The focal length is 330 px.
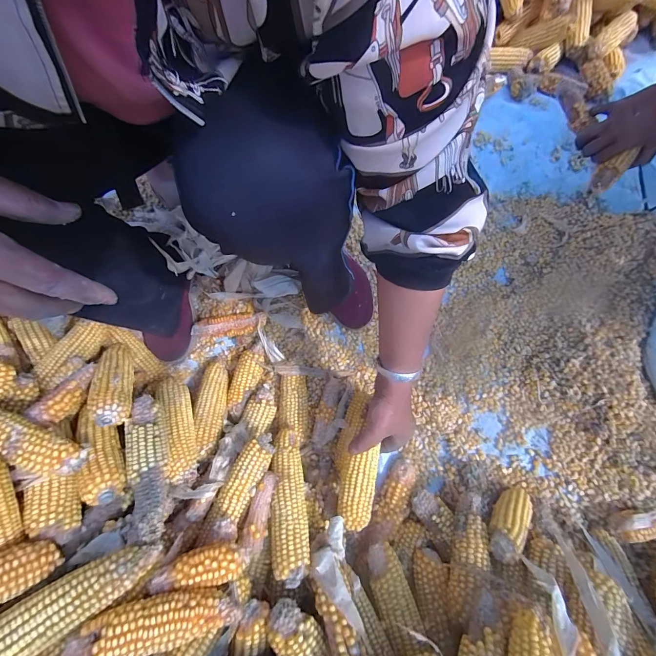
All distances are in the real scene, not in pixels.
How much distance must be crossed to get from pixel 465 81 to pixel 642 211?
75.1 cm

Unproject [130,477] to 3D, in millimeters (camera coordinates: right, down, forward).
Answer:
(-235, 177, 387)

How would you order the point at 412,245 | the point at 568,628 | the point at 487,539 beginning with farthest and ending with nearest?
the point at 487,539 → the point at 568,628 → the point at 412,245

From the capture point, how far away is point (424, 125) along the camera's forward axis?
0.20 m

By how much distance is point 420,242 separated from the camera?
0.28m

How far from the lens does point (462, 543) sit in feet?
1.42

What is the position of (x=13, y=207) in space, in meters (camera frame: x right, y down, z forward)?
(-0.199, -0.077, 0.206)

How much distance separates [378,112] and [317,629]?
48.5cm

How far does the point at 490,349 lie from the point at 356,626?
0.47 metres

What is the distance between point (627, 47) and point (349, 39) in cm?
108.9

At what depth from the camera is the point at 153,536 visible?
0.35 m

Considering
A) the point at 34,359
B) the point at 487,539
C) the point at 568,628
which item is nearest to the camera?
the point at 568,628

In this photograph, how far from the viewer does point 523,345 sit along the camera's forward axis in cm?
59.1

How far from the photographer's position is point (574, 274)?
0.61 m

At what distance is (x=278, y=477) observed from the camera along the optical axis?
45.8 cm

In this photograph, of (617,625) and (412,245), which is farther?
(617,625)

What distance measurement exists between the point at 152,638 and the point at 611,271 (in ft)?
2.79

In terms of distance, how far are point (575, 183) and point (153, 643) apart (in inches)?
39.29

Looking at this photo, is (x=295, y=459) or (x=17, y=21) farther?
(x=295, y=459)

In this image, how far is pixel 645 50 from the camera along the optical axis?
77.2cm

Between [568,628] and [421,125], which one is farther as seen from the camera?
[568,628]

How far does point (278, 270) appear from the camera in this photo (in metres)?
0.63

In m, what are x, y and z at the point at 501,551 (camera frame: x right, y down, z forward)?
(0.221, 0.285, 0.416)
